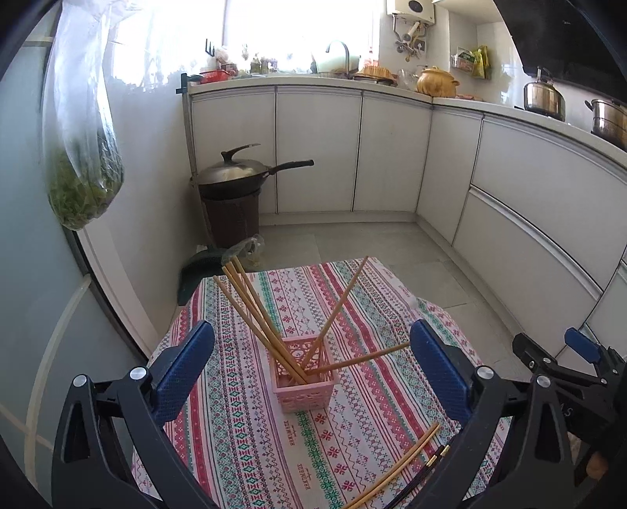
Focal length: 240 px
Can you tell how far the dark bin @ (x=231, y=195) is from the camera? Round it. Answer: 85 centimetres
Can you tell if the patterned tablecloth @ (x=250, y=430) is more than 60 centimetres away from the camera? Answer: No
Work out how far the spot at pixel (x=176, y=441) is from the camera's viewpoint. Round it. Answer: 23 centimetres
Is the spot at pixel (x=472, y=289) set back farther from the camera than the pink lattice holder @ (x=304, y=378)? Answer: Yes
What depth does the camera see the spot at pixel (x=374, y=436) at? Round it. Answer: 26 centimetres
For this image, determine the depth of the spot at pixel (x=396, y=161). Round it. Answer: 115 centimetres
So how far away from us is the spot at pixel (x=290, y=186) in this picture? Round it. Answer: 116 centimetres
